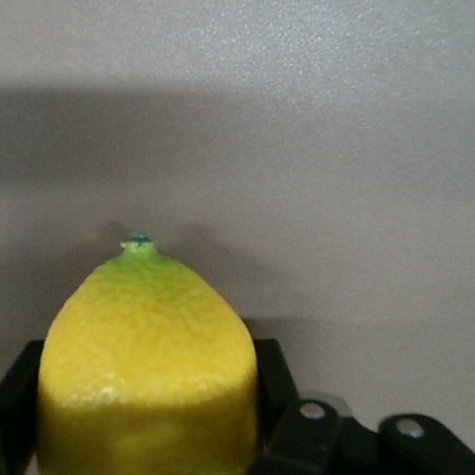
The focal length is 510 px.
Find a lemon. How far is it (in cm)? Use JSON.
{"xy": [148, 368], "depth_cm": 11.3}
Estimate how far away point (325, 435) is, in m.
0.103
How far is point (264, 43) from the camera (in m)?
0.146
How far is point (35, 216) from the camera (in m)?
0.154
